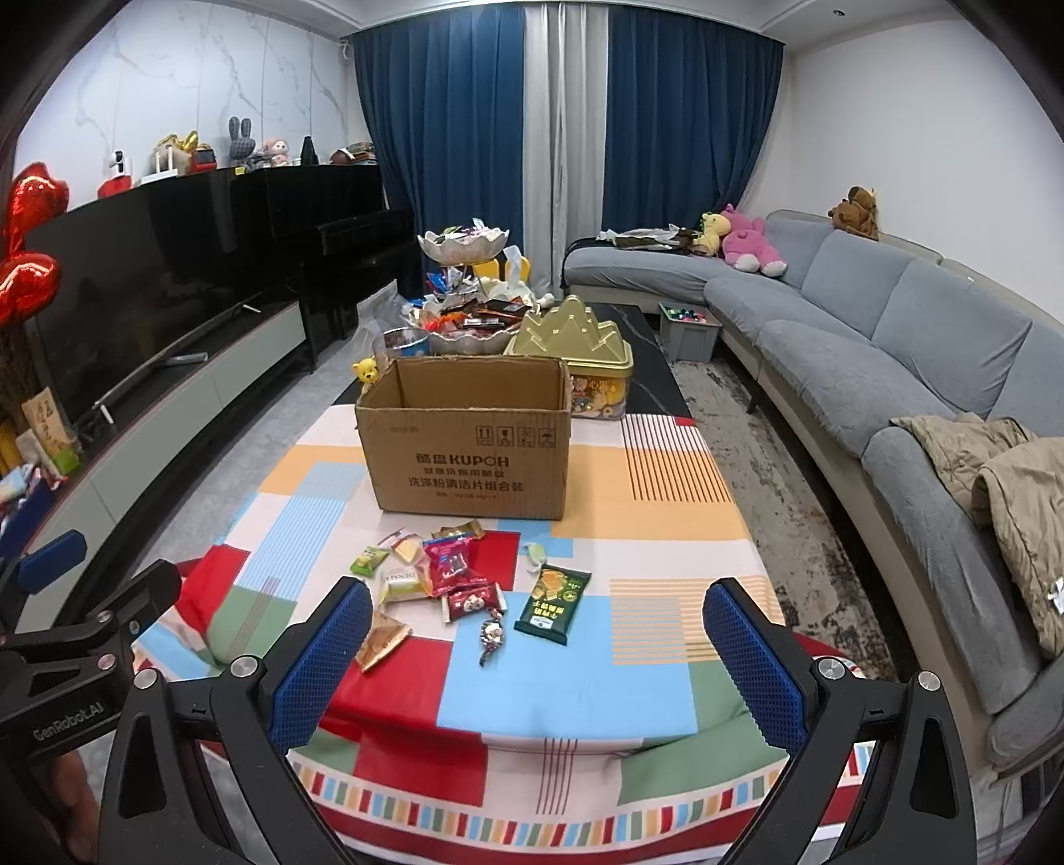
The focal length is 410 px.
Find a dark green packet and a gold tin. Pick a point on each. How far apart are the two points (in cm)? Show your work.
Dark green packet: at (553, 601), depth ≈ 38.6 cm
Gold tin: at (579, 350), depth ≈ 62.0 cm
Offset across the image ≈ 31.2 cm
Depth offset = 62.0 - 38.6 = 23.4 cm
Total distance = √(offset across the image² + depth offset²) = √(31.2² + 23.4²) = 39.0 cm
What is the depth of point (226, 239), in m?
1.298
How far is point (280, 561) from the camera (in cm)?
42.3
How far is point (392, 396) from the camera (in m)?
0.521
